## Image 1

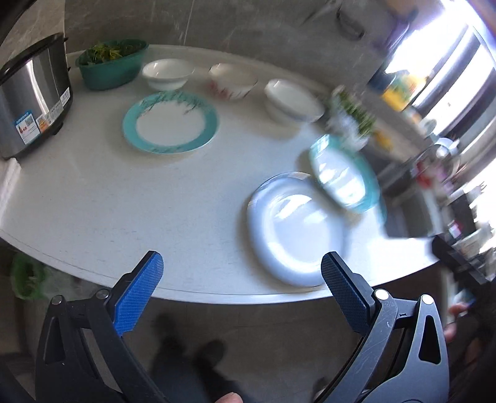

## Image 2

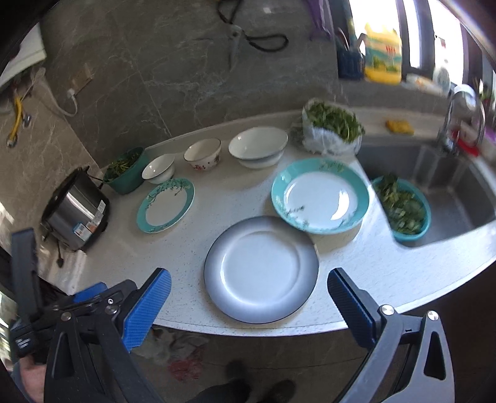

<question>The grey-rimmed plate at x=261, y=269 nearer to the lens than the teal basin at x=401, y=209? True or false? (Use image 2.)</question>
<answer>true</answer>
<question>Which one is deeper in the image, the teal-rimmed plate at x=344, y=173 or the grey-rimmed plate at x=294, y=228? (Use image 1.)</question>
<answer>The teal-rimmed plate is further.</answer>
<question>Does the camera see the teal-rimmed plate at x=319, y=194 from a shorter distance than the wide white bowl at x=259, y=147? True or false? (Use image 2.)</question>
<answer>true</answer>
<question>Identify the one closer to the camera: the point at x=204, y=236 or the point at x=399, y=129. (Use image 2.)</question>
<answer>The point at x=204, y=236 is closer.</answer>
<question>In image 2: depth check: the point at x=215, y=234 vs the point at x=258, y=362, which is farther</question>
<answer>The point at x=258, y=362.</answer>
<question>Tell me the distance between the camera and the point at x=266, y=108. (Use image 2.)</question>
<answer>The point at x=266, y=108 sits about 558 mm away.</answer>
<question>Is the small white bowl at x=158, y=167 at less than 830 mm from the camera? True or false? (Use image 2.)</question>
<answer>true</answer>
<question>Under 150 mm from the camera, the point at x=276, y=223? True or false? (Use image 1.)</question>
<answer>false</answer>
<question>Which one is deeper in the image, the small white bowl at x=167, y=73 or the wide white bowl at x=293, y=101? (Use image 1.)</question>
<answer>the wide white bowl</answer>
